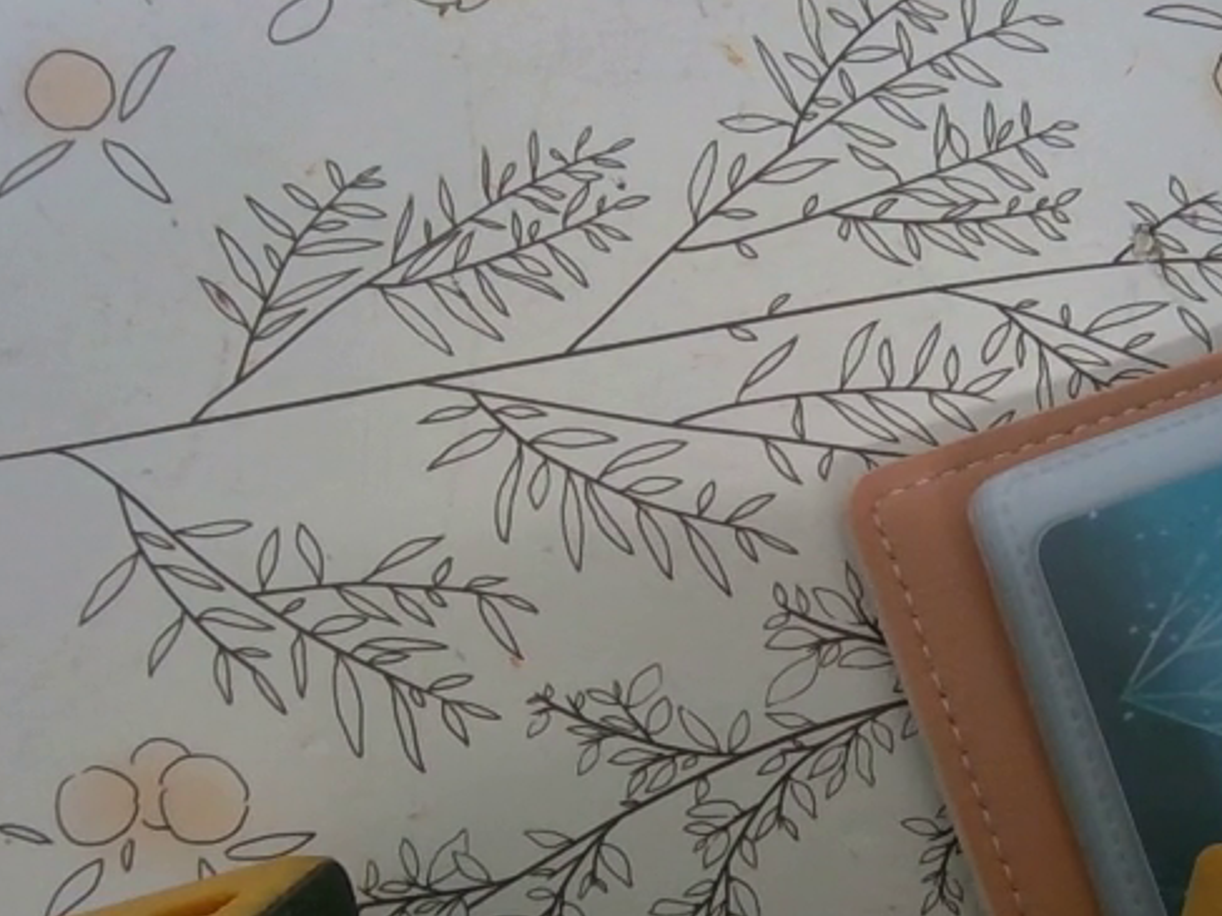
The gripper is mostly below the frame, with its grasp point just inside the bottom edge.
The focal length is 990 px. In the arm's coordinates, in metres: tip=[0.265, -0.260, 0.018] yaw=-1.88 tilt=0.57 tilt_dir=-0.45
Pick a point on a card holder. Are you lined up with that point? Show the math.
Card holder: pixel (972, 703)
Going straight down, the gripper lands at: (758, 877)
Gap right in the picture: about 0.023 m
Gap up in the picture: about 0.018 m
Picture right, in the arm's axes = (cos(yaw), sin(yaw)) = (cos(-1.88), sin(-1.88)) = (-0.304, -0.953)
Picture up, in the arm's axes = (-sin(yaw), cos(yaw)) = (0.953, -0.304)
Move = gap right * picture right + gap up * picture up = 0.023 * (-0.304, -0.953) + 0.018 * (0.953, -0.304) = (0.010, -0.027) m
Target = tip + move = (0.265, -0.260) + (0.010, -0.027) = (0.275, -0.287) m
Length of the move = sqrt(0.010^2 + (-0.027)^2) = 0.029 m
Lined up (within 0.02 m)? 0.029 >= 0.02, so no
